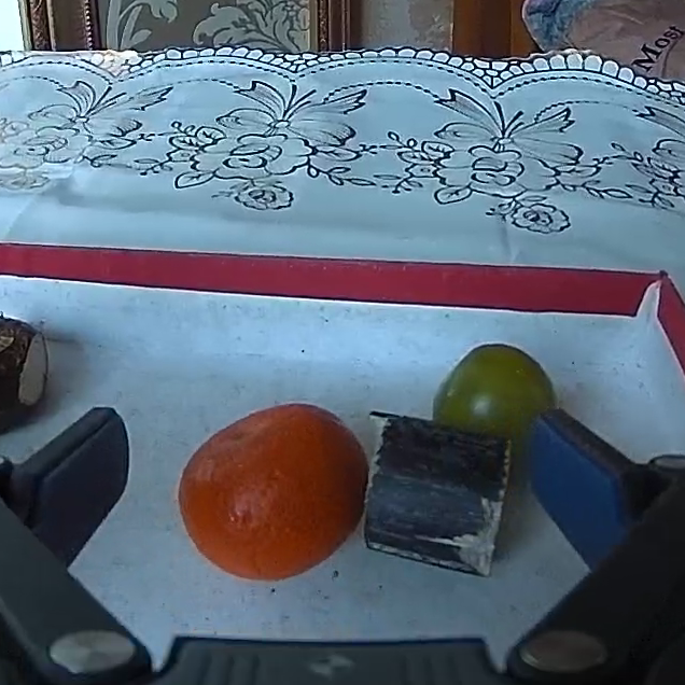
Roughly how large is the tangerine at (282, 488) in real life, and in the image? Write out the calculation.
True span ≈ 4.3 cm
Endpoints: (192, 540), (360, 445)
Span in pixels = √((360 − 192)² + (540 − 445)²) = 193 px
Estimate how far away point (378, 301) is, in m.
0.245
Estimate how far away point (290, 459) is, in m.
0.165
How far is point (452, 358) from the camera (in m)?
0.245
